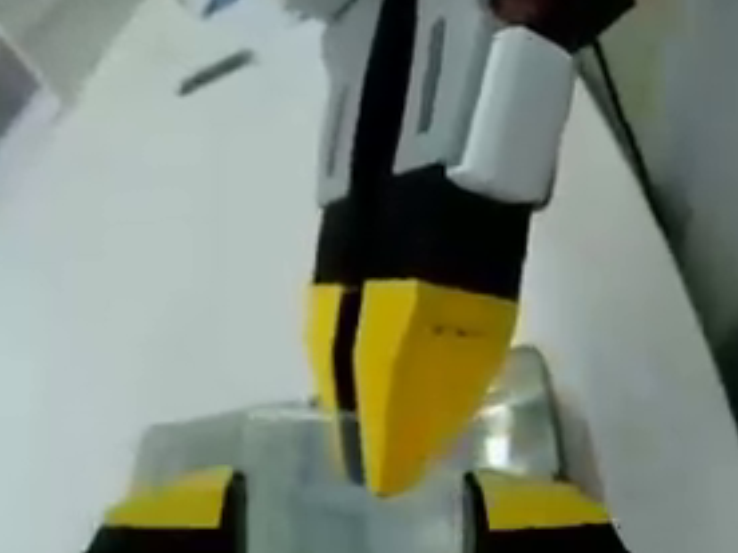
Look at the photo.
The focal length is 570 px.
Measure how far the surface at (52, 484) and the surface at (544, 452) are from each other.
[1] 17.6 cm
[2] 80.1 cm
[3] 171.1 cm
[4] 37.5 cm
[4]
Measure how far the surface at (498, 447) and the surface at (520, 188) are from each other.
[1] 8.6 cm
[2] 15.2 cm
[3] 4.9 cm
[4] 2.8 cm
[2]
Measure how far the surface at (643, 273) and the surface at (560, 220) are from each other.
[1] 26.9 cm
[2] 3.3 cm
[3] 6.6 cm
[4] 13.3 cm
[3]
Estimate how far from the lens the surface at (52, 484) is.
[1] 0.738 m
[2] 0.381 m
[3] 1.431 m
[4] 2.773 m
[2]
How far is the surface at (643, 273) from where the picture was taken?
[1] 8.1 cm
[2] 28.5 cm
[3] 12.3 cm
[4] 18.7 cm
[2]
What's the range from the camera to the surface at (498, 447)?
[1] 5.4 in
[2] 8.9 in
[2]
